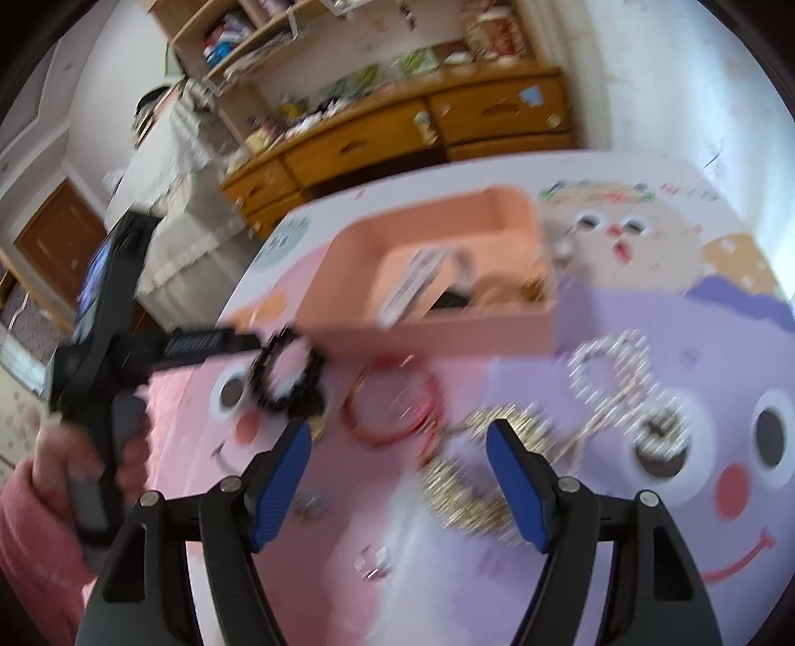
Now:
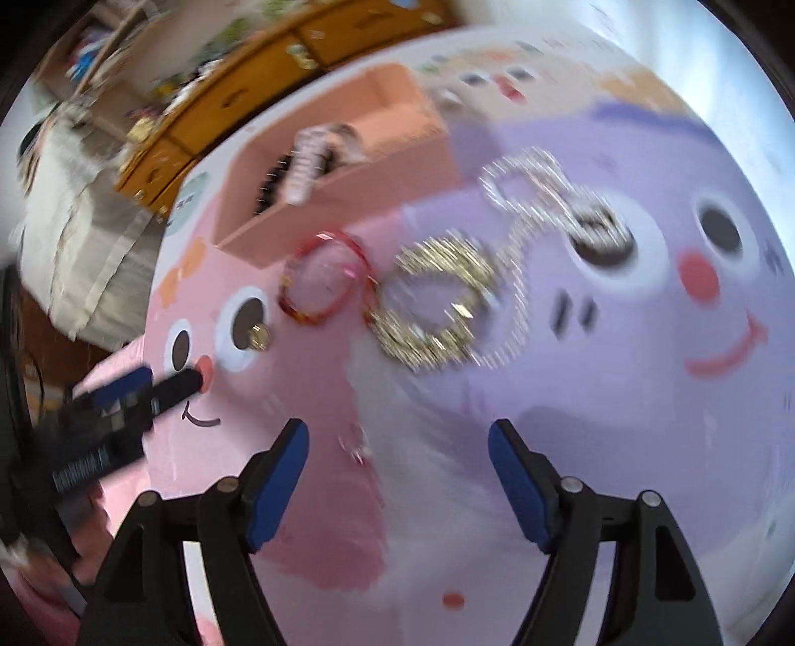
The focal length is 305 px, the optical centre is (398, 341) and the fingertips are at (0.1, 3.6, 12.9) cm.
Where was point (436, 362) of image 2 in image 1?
[467, 524]
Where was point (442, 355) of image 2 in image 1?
[475, 520]
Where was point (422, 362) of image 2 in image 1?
[455, 520]
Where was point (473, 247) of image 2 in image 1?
[540, 424]
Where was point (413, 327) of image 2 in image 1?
[460, 486]
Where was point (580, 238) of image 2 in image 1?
[635, 440]
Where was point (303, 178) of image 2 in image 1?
[402, 298]
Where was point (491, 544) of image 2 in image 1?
out of view
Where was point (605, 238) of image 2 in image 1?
[657, 446]
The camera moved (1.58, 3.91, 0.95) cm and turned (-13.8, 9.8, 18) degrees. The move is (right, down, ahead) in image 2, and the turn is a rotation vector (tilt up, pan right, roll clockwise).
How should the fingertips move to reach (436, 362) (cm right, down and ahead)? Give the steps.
Same point in image 1: (467, 524)
Lens distortion: too large to triangulate
Depth by eye ≈ 14.6 cm
Right of the camera = (x − centre x) × depth ÷ focal length = (436 − 398) × 14.6 ÷ 305 = 1.8 cm
Down from the camera = (y − centre y) × depth ÷ focal length = (362 − 341) × 14.6 ÷ 305 = 1.0 cm
From the fingertips = (right, down, depth) − fingertips = (1.8, 1.0, 14.6) − (0.1, 3.6, 12.9) = (1.7, -2.6, 1.7) cm
Is that point where the fingertips would close? no
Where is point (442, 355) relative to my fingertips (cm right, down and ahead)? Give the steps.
Same point in image 1: (475, 520)
Lens distortion: too large to triangulate
Depth by eye ≈ 14.5 cm
Right of the camera = (x − centre x) × depth ÷ focal length = (442 − 398) × 14.5 ÷ 305 = 2.1 cm
Down from the camera = (y − centre y) × depth ÷ focal length = (355 − 341) × 14.5 ÷ 305 = 0.7 cm
From the fingertips = (right, down, depth) − fingertips = (2.1, 0.7, 14.5) − (0.1, 3.6, 12.9) = (2.0, -2.9, 1.6) cm
Is that point where the fingertips would close? no
